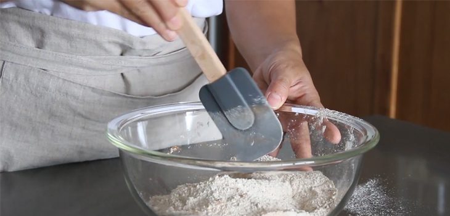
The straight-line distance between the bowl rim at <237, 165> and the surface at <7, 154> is 43 centimeters.
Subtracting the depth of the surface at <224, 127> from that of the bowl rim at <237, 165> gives -16 centimeters.
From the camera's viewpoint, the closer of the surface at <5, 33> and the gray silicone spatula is the gray silicone spatula.
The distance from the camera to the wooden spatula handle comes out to 86 centimeters.
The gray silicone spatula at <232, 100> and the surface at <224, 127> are 5 centimeters apart.
